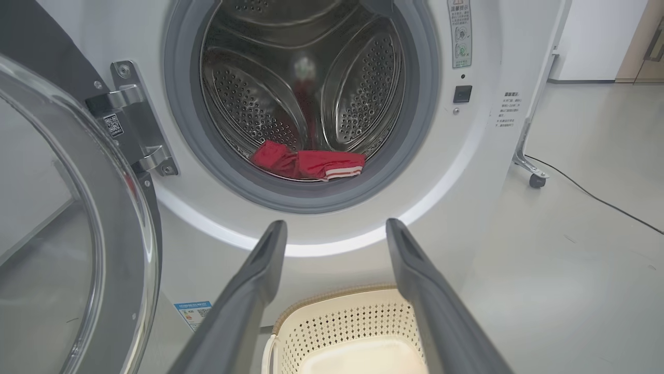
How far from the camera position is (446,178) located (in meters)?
0.37

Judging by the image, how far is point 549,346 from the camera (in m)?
0.53

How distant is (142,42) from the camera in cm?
24.8

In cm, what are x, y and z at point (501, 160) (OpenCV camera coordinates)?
(23.5, -5.4, 34.7)

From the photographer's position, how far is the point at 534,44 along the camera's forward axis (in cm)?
26.6

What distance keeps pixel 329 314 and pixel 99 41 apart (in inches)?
19.06

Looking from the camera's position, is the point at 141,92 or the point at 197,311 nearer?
the point at 141,92

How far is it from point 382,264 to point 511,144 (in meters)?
0.27

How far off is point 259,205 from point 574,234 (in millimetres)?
955

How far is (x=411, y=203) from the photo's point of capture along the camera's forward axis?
392 millimetres

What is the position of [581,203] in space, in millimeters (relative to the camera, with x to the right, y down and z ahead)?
(903, 16, 881)

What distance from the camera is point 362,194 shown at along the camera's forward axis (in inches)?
14.96

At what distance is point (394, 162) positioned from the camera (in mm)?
353

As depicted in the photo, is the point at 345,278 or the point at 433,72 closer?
the point at 433,72

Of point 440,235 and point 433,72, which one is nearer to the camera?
point 433,72

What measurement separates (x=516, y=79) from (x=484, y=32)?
0.07 meters

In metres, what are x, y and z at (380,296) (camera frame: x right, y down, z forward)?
(0.085, 0.175, 0.451)

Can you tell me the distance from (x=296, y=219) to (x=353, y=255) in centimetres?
11.6

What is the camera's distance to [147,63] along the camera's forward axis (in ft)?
0.85

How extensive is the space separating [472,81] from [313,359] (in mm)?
498

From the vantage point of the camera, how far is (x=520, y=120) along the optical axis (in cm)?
31.2
